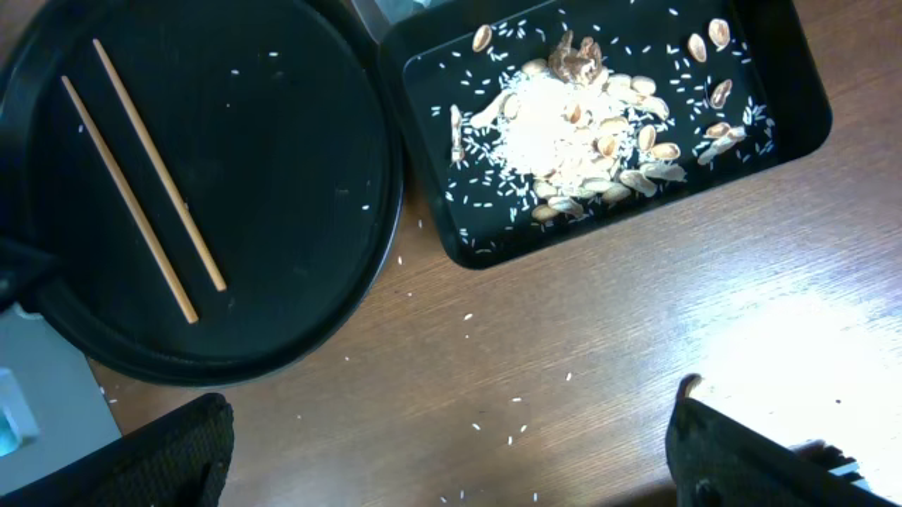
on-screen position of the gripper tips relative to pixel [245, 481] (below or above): above
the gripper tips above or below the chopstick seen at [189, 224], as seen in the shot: below
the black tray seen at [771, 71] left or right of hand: right
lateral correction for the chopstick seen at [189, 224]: left
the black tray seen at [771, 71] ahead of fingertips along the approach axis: 11.0 inches
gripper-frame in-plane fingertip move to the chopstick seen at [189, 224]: left: 8.7 inches; down: 2.7 inches
